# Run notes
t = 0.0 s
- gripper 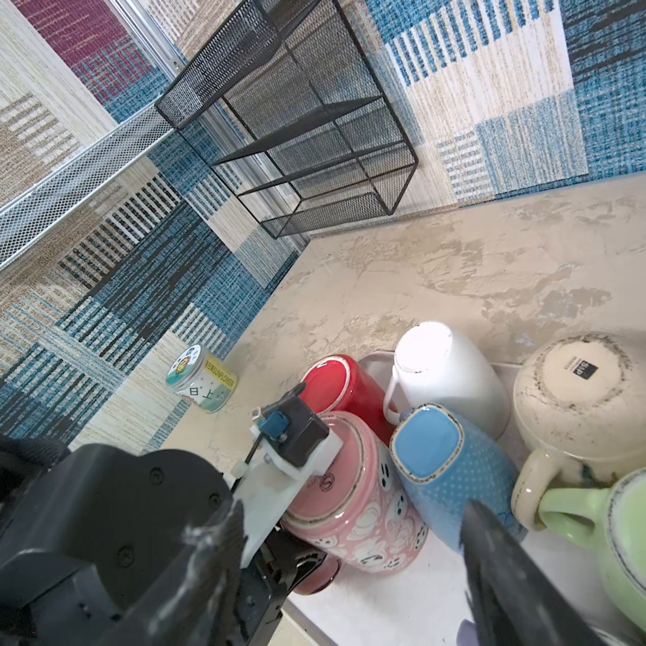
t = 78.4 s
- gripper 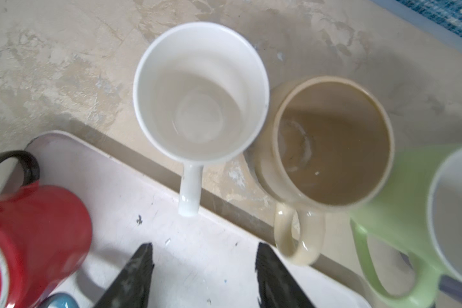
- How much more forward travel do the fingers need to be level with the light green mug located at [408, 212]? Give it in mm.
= 44
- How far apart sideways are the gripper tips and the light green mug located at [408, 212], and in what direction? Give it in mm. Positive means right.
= 131
